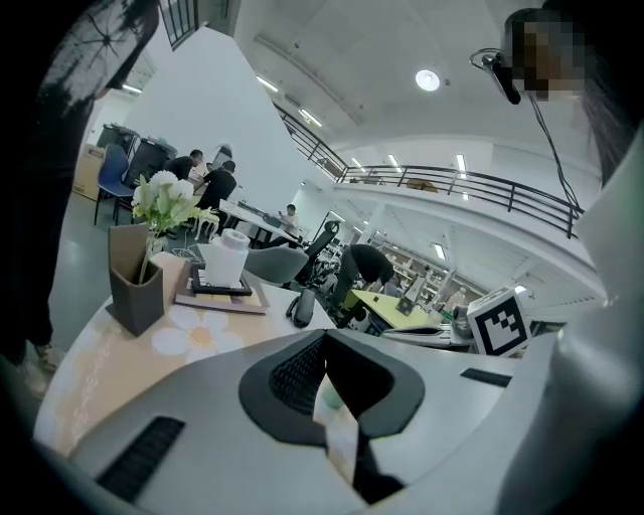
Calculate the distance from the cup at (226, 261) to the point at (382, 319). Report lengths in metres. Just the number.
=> 0.68
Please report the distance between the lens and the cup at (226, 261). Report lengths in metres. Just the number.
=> 0.32
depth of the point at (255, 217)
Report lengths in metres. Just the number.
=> 1.40
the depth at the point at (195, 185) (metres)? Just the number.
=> 1.72
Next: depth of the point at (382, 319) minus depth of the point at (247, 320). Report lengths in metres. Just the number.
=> 0.33
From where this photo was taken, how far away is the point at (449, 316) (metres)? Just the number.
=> 0.67
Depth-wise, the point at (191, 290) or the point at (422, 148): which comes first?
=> point at (191, 290)
